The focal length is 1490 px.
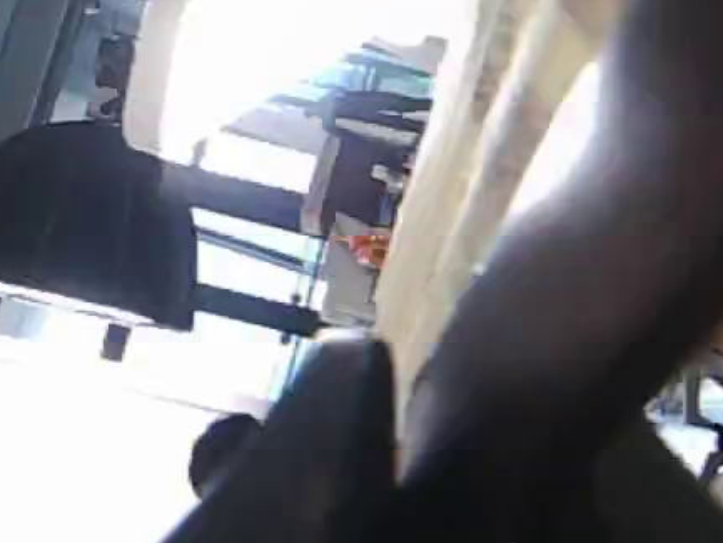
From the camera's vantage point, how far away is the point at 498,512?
9.8 cm

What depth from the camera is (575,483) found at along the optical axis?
9.3 centimetres

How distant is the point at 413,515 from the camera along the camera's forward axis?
0.336 ft

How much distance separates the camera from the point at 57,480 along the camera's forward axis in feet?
13.277

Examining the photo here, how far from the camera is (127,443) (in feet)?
13.410

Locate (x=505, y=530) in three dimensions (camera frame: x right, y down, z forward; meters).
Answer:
(0.009, 0.017, 0.099)

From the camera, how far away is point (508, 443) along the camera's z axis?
0.093 meters

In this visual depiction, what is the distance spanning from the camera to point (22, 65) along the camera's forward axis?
5231 mm

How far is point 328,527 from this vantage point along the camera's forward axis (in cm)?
8.8

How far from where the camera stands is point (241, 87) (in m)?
0.363
